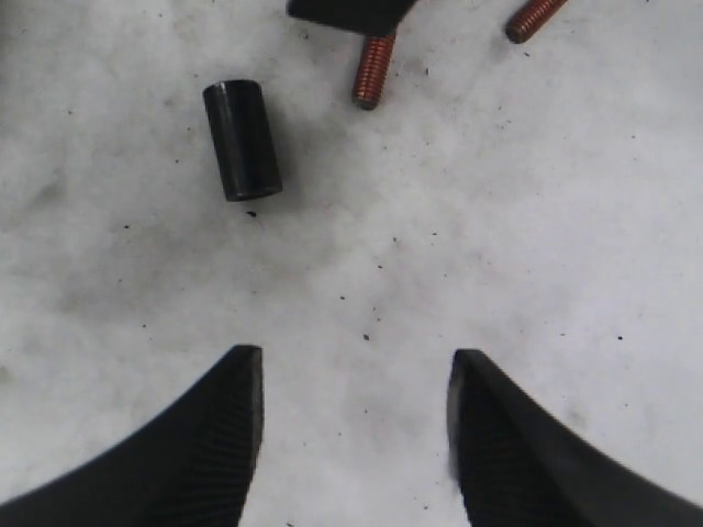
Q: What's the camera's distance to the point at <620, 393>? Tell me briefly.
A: From where the picture was taken, the point at <620, 393> is about 19.2 cm away.
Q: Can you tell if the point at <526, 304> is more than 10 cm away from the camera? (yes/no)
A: Yes
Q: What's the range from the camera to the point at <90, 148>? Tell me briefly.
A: The point at <90, 148> lies at roughly 16.1 cm from the camera.
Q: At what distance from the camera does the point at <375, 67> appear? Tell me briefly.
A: The distance from the camera to the point at <375, 67> is 16.9 cm.
